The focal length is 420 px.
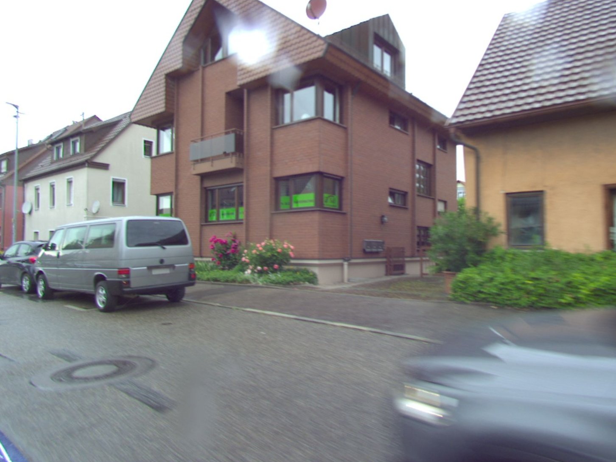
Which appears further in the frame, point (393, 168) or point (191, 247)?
point (393, 168)

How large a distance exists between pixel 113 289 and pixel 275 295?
3682mm

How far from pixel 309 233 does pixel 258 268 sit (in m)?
1.88

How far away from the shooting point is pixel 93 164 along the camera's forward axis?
75.9 feet

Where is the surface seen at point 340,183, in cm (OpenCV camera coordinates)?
(107, -154, 1395)

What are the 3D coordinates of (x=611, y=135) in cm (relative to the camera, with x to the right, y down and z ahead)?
(600, -183, 803)

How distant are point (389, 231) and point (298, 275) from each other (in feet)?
15.1

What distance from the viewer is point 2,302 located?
1104 centimetres

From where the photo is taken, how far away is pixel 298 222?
13.3 metres

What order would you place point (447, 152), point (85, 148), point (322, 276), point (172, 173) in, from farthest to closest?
point (85, 148)
point (447, 152)
point (172, 173)
point (322, 276)

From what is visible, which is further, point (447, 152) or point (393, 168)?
point (447, 152)

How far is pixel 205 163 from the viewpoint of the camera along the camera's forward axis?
15649 millimetres

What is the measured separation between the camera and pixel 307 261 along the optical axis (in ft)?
42.9

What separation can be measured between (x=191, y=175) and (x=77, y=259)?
26.2 feet

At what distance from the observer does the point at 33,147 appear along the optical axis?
34.1 metres

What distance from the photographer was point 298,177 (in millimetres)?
13481

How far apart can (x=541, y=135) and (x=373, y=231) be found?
706cm

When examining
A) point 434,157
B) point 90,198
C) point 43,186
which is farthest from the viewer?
point 43,186

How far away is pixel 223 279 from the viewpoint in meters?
13.0

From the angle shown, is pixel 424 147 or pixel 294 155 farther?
pixel 424 147

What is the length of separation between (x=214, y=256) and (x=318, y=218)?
178 inches

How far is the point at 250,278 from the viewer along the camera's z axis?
40.3 ft

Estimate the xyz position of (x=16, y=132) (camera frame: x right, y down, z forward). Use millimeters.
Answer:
(-14837, -4885, 22563)
